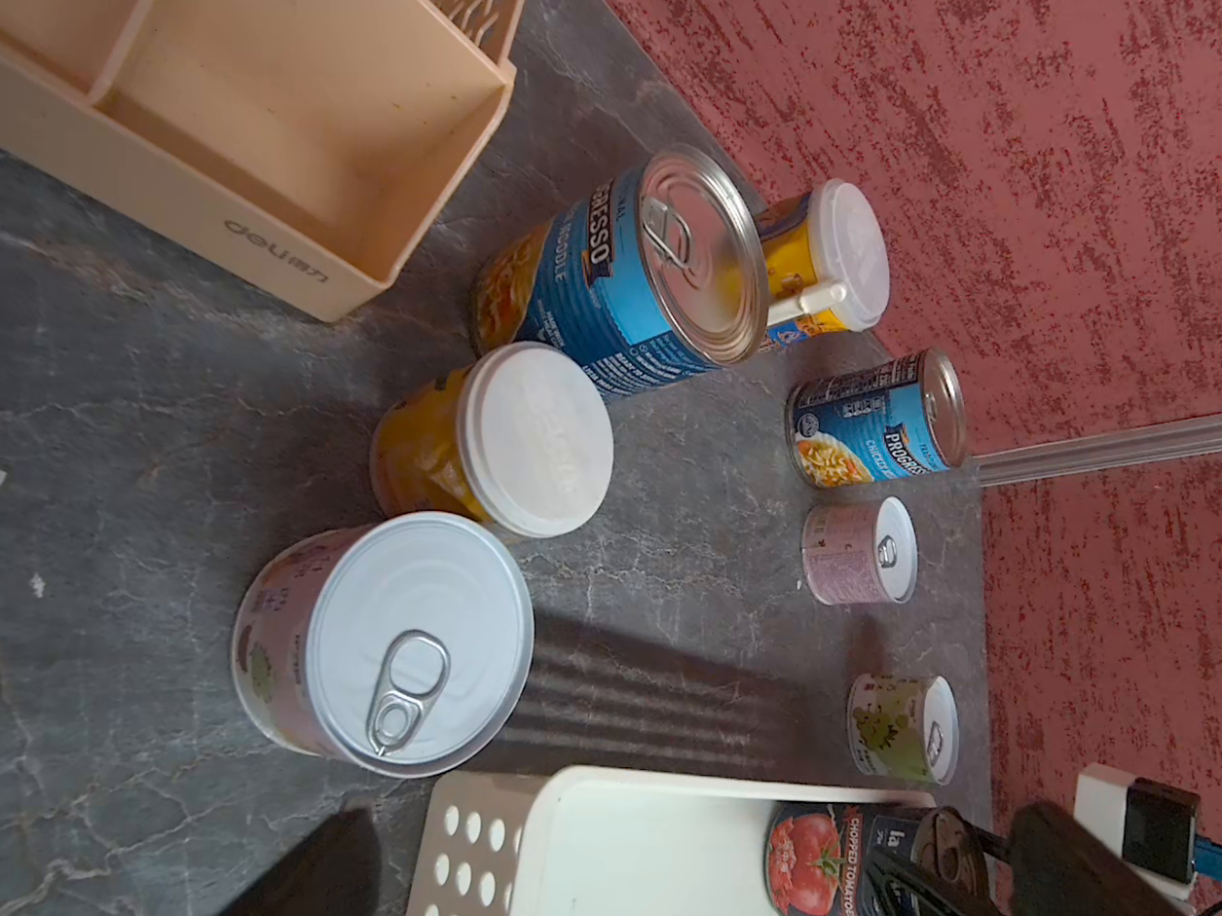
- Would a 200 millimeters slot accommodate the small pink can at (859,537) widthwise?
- yep
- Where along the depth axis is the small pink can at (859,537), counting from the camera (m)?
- roughly 0.485 meters
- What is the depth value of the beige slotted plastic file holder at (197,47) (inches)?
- roughly 8.7 inches
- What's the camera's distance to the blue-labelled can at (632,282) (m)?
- roughly 0.246 meters
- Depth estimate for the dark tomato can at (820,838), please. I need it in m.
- roughly 0.392 meters
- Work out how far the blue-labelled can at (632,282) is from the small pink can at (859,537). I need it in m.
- roughly 0.302 meters
